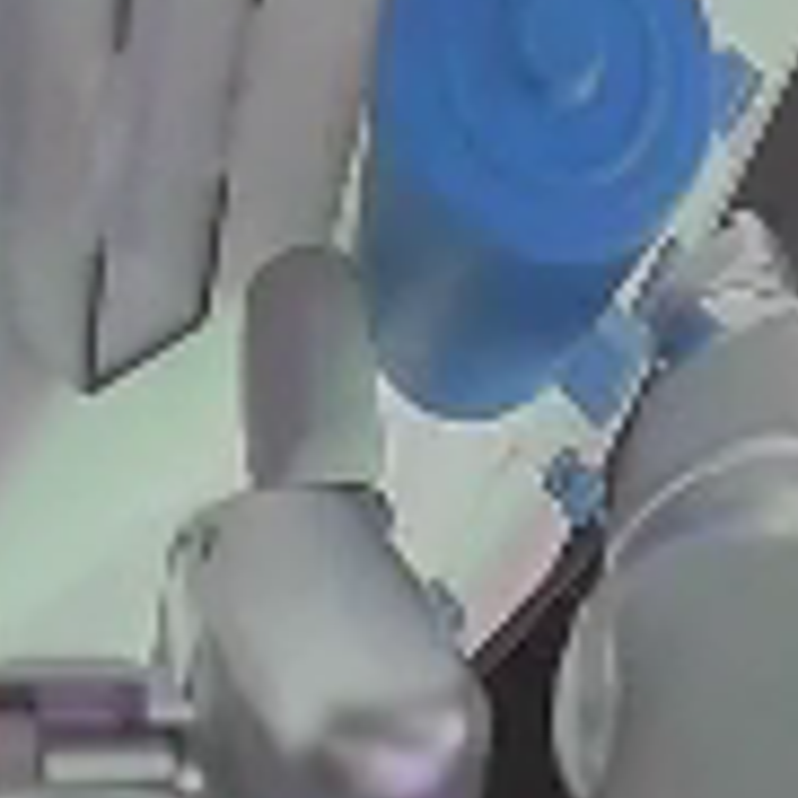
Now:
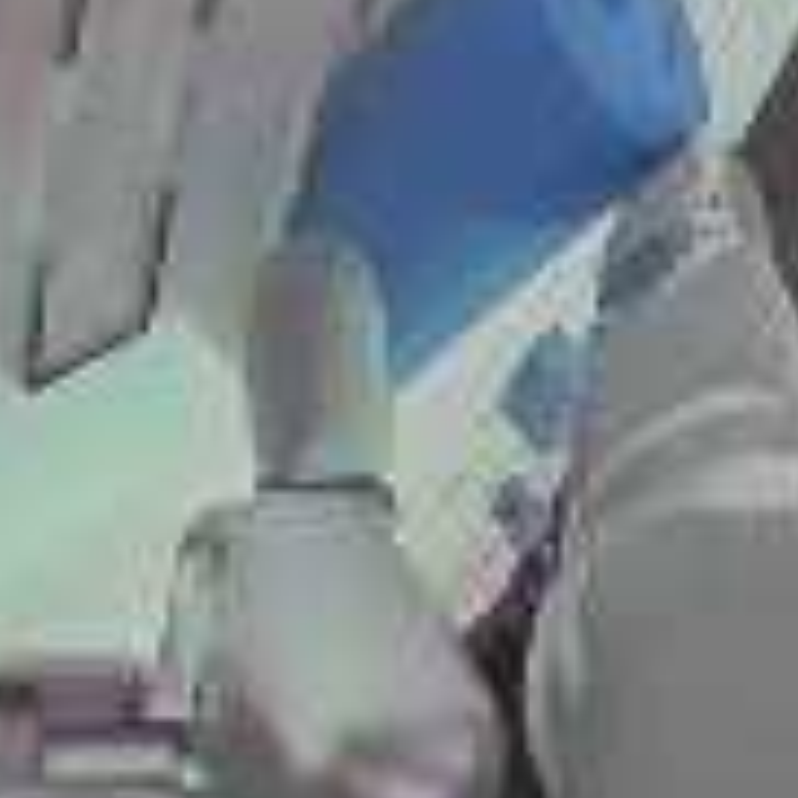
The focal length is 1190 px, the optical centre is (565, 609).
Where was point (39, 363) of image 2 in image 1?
[96, 362]
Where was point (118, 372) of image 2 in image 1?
[177, 367]
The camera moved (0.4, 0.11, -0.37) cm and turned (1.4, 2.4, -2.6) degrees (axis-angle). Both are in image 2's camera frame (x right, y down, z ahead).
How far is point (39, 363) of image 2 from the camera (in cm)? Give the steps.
In image 1: (96, 362)
Lens distortion: too large to triangulate
Depth by eye: about 12.4 cm
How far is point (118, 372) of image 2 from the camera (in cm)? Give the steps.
In image 1: (177, 367)
Lens distortion: too large to triangulate
Depth by eye: about 15.9 cm
